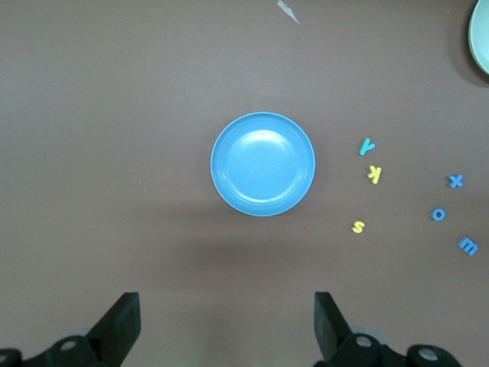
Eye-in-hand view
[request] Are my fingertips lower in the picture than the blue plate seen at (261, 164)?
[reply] Yes.
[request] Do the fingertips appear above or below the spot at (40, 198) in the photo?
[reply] The fingertips appear below the spot at (40, 198) in the photo.
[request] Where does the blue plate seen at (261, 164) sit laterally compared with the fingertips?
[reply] 3.8 centimetres right, more or less.
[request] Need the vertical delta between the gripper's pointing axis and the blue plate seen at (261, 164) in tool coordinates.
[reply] Go 7.0 centimetres up.
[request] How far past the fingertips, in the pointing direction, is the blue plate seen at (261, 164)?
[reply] I'd say 42.0 centimetres.
